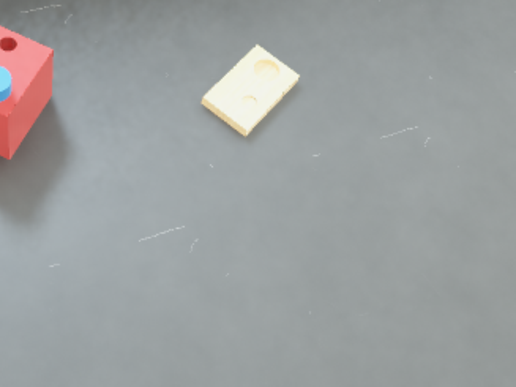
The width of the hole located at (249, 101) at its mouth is 15 millimeters.
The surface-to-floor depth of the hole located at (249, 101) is 3 millimeters.
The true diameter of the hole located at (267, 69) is 27 millimeters.
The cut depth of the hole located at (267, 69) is 7 millimeters.
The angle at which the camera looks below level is 59°.
